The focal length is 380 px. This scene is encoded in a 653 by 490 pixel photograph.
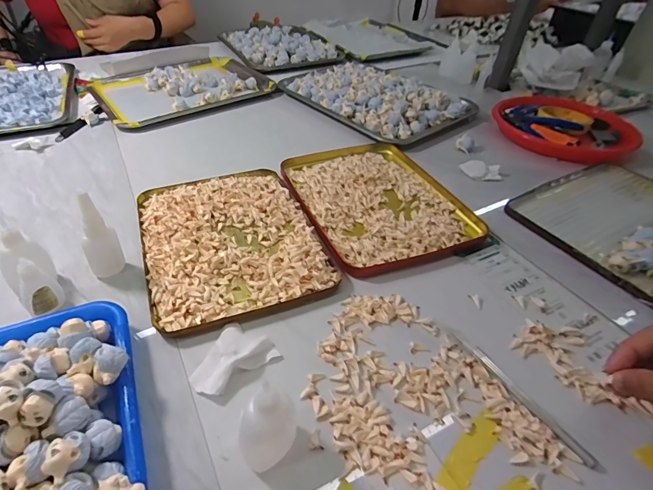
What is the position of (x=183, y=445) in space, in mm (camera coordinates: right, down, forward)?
(-112, 153, 294)

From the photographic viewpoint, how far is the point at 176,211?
1.534ft

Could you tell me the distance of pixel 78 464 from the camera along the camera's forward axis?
0.24 metres

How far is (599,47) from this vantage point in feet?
3.10

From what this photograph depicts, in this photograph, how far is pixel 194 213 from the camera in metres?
0.47

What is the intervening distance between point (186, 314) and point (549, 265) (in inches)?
16.03

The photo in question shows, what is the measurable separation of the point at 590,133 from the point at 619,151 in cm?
6.6

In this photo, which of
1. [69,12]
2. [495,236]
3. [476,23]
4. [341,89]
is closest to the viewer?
[495,236]

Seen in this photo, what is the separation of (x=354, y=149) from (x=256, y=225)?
245 millimetres

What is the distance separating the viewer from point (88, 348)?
0.938ft

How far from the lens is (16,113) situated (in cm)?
60.7

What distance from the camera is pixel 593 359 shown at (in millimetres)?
392

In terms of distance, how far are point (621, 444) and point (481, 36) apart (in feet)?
3.94

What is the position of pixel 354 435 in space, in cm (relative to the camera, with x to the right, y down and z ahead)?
(1.9, 14.7, 31.3)

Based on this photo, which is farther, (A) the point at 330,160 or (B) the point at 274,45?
(B) the point at 274,45

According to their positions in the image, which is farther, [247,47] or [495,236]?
[247,47]

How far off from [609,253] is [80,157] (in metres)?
0.74

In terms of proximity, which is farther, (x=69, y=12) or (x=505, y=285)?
(x=69, y=12)

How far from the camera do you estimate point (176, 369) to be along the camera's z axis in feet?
1.10

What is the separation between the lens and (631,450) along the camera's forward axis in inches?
13.12

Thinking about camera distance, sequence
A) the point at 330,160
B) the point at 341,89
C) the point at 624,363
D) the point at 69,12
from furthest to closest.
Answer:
the point at 69,12
the point at 341,89
the point at 330,160
the point at 624,363

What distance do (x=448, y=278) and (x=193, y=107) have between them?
0.57m

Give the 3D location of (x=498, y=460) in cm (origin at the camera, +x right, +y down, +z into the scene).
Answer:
(12.6, 16.0, 31.7)
